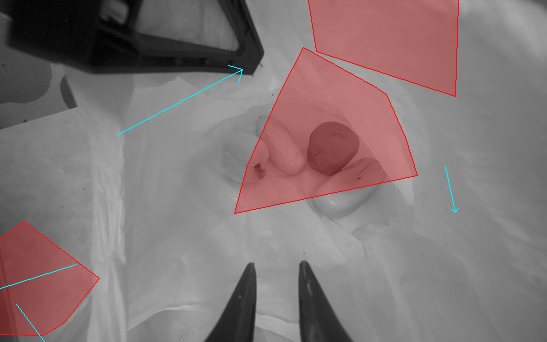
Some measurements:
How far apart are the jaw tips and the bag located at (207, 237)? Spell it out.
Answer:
Sixteen centimetres
